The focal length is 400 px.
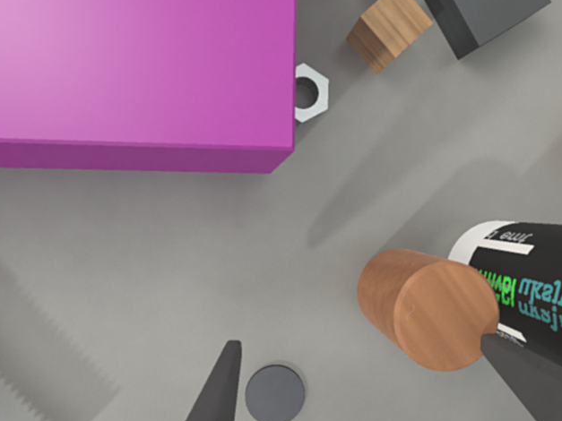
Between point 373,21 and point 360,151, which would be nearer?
point 373,21

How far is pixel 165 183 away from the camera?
156 mm

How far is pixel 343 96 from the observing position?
0.163m

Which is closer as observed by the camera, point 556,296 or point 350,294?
point 556,296

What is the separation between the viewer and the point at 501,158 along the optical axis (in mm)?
171

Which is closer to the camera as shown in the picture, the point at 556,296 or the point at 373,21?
the point at 556,296

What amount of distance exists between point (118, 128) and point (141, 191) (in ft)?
0.231

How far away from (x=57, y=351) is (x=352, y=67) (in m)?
0.160

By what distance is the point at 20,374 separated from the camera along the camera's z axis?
0.151 metres

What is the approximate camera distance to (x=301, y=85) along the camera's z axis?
0.161 metres

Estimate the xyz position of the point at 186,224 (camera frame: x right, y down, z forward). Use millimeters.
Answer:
(-37, 5, 157)

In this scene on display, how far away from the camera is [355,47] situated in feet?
0.532

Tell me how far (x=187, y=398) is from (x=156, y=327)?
0.101 feet

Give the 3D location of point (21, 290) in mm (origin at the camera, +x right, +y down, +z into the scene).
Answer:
(-98, 30, 150)

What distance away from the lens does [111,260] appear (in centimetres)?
15.4

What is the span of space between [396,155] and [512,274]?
0.063m

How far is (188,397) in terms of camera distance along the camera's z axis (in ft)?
0.517
